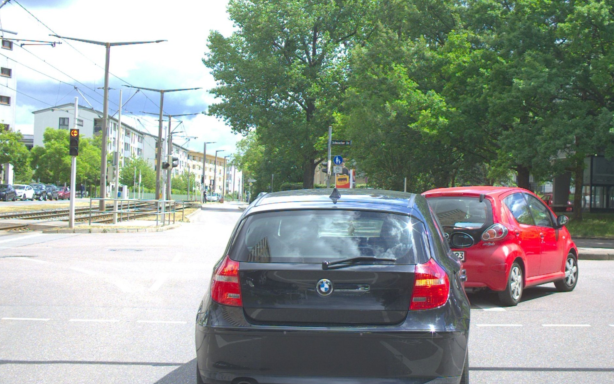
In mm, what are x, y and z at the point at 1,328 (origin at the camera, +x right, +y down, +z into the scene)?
(-2992, 1331, 10875)

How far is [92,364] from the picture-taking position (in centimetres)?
891

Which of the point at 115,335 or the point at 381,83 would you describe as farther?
the point at 381,83

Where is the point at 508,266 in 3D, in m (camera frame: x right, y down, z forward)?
(2.35, 0.86, 12.93)

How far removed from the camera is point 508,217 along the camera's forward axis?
1319 centimetres

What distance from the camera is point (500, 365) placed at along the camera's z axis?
9.10m

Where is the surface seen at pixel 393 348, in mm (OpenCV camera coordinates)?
(484, 865, 6204)

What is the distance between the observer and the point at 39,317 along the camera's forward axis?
1184cm

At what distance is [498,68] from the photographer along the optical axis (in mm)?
45296

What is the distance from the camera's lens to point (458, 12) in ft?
159

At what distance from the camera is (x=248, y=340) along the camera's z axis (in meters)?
6.43

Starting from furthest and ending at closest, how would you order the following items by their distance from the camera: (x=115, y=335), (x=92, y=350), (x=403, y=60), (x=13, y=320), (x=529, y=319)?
(x=403, y=60) → (x=529, y=319) → (x=13, y=320) → (x=115, y=335) → (x=92, y=350)

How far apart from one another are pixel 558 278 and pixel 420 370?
28.0ft

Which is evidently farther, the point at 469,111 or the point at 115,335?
the point at 469,111

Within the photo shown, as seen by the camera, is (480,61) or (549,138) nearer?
(549,138)

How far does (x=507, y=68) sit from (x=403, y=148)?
11828mm

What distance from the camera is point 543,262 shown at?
13.9 metres

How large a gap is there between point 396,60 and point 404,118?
6.56m

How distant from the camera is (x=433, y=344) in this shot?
20.5 feet

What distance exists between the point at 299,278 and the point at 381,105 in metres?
44.8

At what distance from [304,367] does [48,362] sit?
3.45 meters

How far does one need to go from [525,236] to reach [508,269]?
0.59m

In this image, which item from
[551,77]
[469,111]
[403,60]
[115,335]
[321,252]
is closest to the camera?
[321,252]
